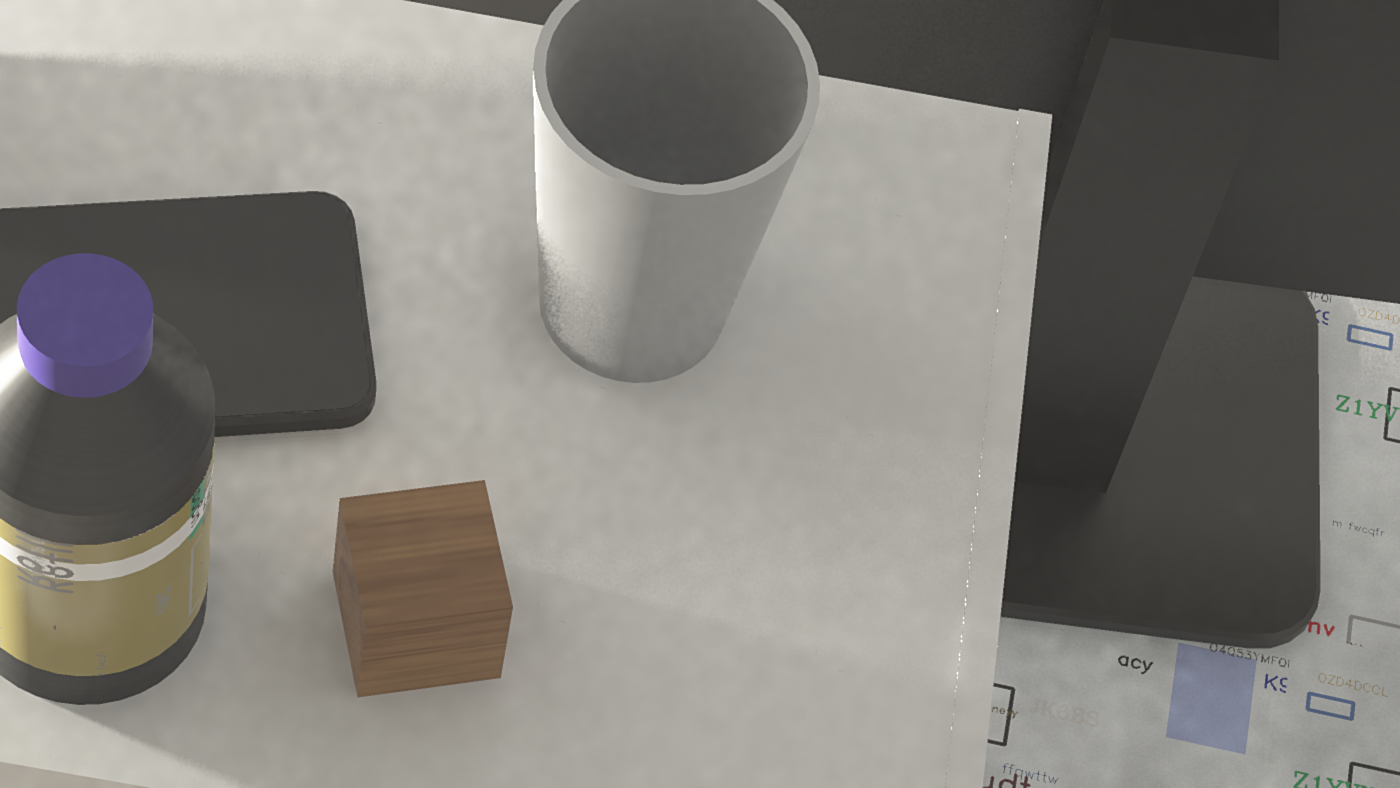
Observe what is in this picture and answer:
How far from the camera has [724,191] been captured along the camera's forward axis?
0.988m

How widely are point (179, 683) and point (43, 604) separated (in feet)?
0.189

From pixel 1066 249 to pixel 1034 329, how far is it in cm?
5.1

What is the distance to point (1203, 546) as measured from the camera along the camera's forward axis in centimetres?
153.5

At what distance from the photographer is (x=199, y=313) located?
1061mm

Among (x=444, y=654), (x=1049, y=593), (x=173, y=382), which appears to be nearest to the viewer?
(x=173, y=382)

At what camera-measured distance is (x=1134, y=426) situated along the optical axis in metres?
1.560

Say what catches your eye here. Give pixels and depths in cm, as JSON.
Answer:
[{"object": "cup", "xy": [663, 121], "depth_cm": 106.4}, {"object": "cube", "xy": [421, 588], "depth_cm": 99.3}]

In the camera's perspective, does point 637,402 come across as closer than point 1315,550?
Yes

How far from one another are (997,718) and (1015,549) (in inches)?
2.64

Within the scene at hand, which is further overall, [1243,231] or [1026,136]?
[1243,231]

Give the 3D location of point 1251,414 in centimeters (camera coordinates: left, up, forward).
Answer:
(-21.1, -0.8, 157.0)

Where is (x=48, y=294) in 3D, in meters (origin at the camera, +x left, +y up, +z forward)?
(0.145, 0.022, 0.913)

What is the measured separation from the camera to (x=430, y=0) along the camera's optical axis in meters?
1.366

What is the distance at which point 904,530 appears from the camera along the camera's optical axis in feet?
3.483

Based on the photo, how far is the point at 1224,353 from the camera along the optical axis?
5.195ft

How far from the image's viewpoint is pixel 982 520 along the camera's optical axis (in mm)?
1066

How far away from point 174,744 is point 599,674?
0.352 ft
